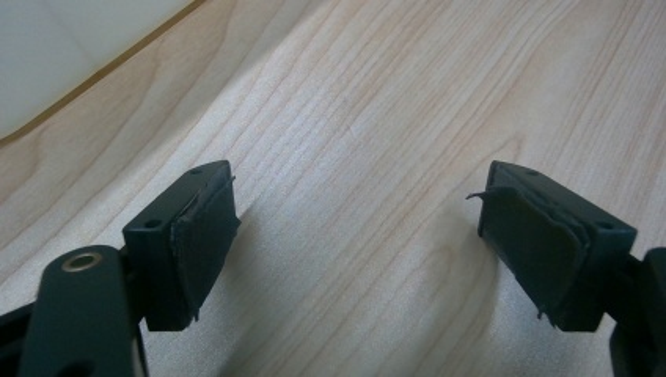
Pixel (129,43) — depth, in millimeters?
135mm.
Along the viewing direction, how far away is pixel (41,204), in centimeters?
Approximately 10.6cm.
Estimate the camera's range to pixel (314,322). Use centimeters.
Pixel (314,322) sits about 9.2cm away.
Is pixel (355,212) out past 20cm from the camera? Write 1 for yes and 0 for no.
0
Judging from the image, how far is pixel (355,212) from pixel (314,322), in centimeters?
Straight line: 3.4cm.
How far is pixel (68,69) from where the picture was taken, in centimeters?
It's roughly 12.2cm from the lens.
